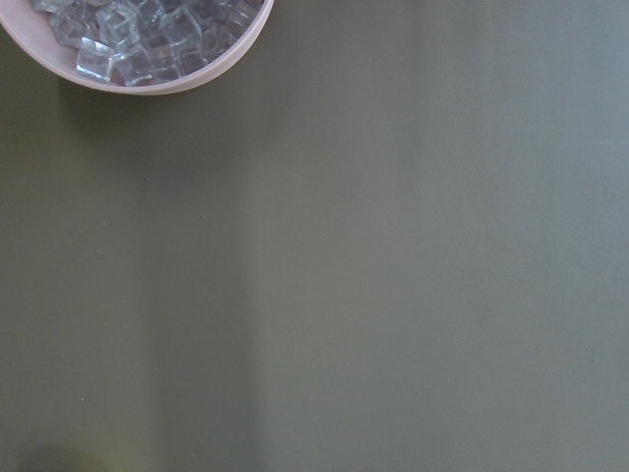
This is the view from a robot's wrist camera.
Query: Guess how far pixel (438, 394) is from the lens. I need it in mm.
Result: 398 mm
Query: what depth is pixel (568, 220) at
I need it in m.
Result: 0.387 m
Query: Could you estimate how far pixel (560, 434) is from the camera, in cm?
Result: 39.8 cm
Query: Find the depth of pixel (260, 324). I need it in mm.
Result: 397 mm
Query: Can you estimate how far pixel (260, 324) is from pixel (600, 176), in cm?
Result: 31.7 cm
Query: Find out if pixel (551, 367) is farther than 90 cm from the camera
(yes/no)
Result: no
